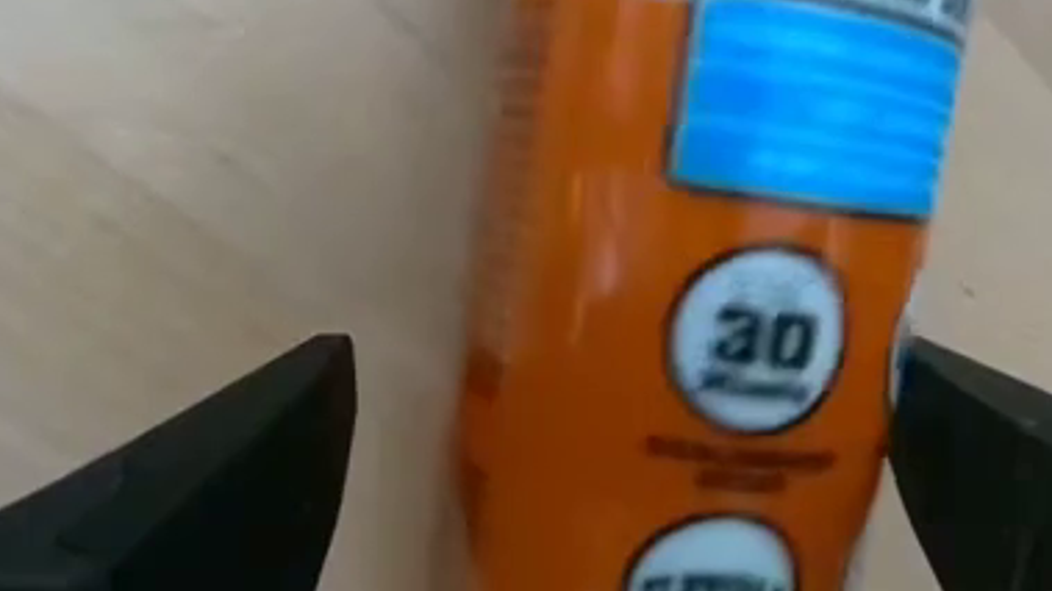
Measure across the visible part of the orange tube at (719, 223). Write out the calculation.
True span ≈ 4.3 cm
Edges: (493, 189), (921, 255)
Apparent span = √((921 − 493)² + (255 − 189)²) = 433 px
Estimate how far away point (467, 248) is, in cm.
12.4
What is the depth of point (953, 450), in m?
0.090
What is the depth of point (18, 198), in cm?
10.9
